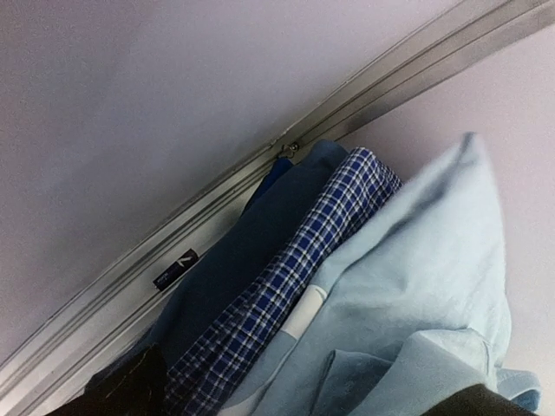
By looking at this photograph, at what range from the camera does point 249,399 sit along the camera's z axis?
0.281ft

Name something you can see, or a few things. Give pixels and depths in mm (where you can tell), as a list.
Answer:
- navy checked shirt [286, 285]: 104 mm
- light-blue T-shirt [417, 285]

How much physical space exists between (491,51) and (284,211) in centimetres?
15.0

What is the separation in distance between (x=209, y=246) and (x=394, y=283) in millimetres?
162

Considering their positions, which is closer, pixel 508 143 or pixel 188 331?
pixel 188 331

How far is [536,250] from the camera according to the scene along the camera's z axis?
6.34 inches

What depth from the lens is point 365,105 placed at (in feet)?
0.611

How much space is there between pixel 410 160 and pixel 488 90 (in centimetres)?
8.4

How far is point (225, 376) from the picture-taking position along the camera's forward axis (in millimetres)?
88

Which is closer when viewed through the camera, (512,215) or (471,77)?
(471,77)

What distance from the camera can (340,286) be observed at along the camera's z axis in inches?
4.18

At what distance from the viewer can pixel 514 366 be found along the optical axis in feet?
0.763

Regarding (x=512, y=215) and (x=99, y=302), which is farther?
(x=99, y=302)

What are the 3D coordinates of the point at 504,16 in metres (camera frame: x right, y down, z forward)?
(0.113, -0.101, 0.096)

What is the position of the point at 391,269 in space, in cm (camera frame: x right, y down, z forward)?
(4.2, 2.2, 10.7)

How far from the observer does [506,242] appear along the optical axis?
0.179 meters

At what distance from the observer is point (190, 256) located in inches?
8.64

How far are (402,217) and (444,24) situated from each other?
0.109 meters
